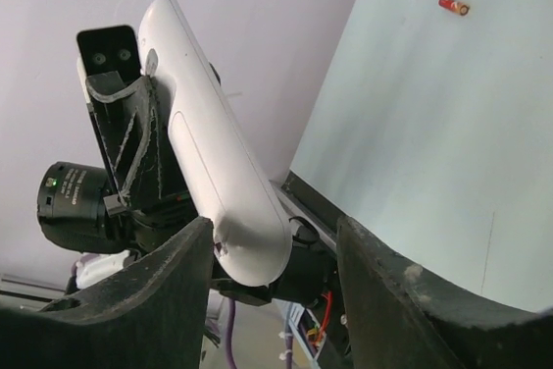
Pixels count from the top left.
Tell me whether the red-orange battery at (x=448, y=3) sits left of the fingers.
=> Nope.
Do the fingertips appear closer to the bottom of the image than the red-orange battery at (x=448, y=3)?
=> Yep.
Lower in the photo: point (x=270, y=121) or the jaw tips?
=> The jaw tips.
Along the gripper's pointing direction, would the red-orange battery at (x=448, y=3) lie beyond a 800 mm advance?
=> Nope.
